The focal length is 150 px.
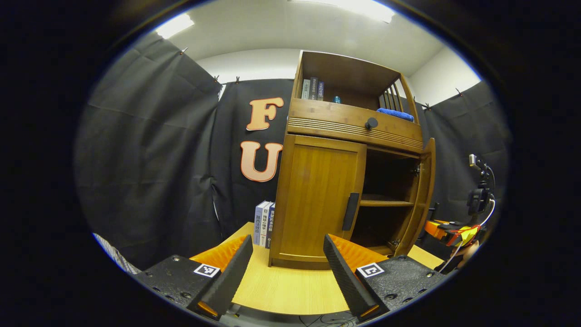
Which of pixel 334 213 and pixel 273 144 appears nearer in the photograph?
pixel 334 213

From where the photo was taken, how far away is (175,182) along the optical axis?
0.683 meters

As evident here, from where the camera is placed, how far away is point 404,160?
50.0 centimetres

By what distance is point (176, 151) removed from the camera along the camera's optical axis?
683 mm

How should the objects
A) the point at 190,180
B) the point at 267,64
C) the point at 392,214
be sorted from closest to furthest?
the point at 392,214, the point at 190,180, the point at 267,64

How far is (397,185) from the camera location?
53.9cm

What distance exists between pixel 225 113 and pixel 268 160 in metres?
0.593

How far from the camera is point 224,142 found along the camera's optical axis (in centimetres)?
102.3

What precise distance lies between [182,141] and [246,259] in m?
0.927

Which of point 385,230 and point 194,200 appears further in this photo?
point 194,200

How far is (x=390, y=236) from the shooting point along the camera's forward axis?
48.4cm

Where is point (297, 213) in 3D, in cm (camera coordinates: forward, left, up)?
(42.7, -2.6, -16.6)

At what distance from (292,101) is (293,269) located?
72.9 centimetres

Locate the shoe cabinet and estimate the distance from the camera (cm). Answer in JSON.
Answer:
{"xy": [345, 158], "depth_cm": 42.3}

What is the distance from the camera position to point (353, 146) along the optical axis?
1.382ft

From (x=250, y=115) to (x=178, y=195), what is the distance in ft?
2.719

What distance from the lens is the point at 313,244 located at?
42.0cm

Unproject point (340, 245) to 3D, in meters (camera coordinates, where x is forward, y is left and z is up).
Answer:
(0.111, -0.048, -0.084)
